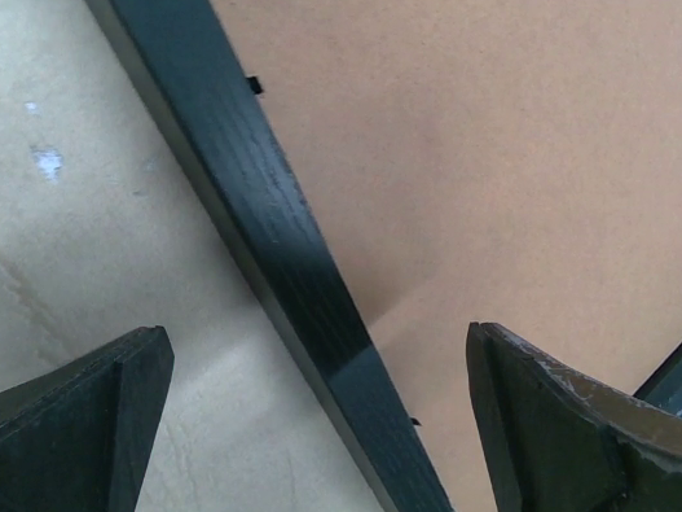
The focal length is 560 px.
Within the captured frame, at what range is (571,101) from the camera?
0.635 ft

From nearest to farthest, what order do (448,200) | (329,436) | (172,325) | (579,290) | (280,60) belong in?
(280,60) → (172,325) → (448,200) → (329,436) → (579,290)

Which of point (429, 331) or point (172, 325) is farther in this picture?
point (429, 331)

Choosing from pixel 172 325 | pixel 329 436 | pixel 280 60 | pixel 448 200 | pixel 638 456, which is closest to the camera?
pixel 638 456

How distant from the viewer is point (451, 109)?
0.545 ft

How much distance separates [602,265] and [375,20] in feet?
0.501

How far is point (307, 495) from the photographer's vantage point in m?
0.199

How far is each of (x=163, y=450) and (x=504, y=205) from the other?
0.439ft

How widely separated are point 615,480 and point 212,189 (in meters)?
0.100

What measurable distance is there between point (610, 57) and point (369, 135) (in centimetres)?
10.7

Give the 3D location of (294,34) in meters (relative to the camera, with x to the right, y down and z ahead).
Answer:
(-0.011, -0.054, 0.134)

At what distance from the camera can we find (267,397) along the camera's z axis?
178 mm

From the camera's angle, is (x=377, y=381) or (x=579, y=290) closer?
(x=377, y=381)

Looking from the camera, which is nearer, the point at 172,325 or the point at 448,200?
the point at 172,325

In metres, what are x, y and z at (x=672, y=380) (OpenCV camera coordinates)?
(0.187, 0.070, 0.310)

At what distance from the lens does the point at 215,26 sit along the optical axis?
119mm

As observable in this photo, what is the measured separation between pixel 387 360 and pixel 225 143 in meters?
0.090

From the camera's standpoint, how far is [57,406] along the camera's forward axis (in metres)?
0.092

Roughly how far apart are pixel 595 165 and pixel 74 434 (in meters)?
0.196

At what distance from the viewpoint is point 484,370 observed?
13.9cm

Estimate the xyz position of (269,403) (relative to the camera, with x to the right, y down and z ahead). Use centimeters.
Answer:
(-2.3, 4.7, 17.9)

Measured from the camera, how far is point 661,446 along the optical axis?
6.8 centimetres

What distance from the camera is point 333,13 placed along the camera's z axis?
0.451 ft
